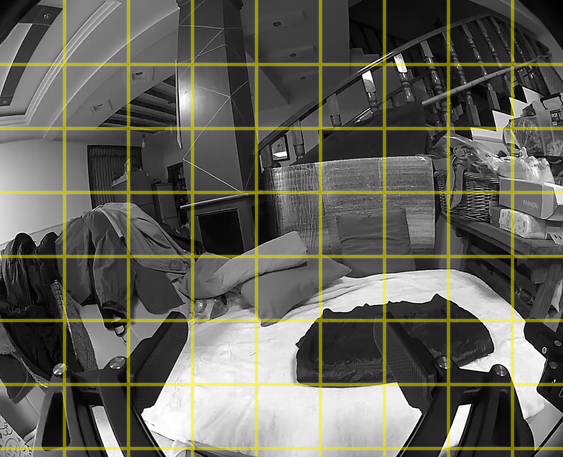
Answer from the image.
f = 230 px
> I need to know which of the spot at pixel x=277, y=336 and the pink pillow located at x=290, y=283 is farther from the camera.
Of the spot at pixel x=277, y=336 and the pink pillow located at x=290, y=283, the more distant from the viewpoint is the pink pillow located at x=290, y=283.
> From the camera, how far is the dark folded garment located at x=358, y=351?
The camera depth at the dark folded garment located at x=358, y=351 is 18.3 in.
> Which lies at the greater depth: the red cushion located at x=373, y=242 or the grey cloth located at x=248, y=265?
Seen from the camera, of the red cushion located at x=373, y=242 and the grey cloth located at x=248, y=265 the further one is the red cushion.
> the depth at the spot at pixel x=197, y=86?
Looking through the camera, the spot at pixel x=197, y=86 is about 45.8 in away.
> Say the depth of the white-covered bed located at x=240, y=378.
The distance between the lens and the white-covered bed located at x=240, y=378 is 19.4 in.
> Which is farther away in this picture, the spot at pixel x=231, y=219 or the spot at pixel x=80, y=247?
For the spot at pixel x=231, y=219 versus the spot at pixel x=80, y=247, the deeper object is the spot at pixel x=231, y=219.
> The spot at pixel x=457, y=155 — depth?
From where the picture was taken, the spot at pixel x=457, y=155 is about 29.8 in away.
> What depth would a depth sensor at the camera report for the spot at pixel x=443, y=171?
The camera sees the spot at pixel x=443, y=171 at a depth of 34.5 in.
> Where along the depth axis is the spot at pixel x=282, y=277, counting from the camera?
The spot at pixel x=282, y=277 lies at roughly 31.9 in from the camera.
